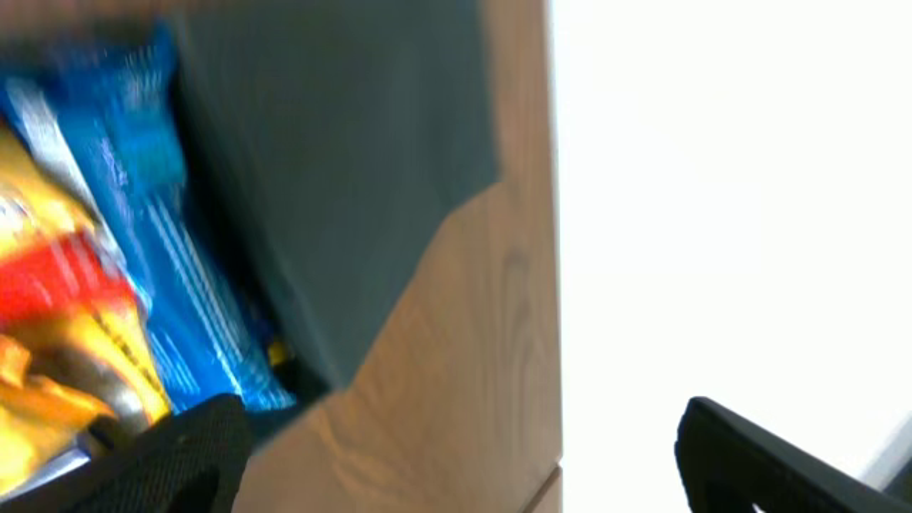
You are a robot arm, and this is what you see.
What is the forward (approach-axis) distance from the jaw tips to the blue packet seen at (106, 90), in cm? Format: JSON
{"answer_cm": 13.2}
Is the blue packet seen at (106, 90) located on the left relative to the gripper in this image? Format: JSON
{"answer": true}
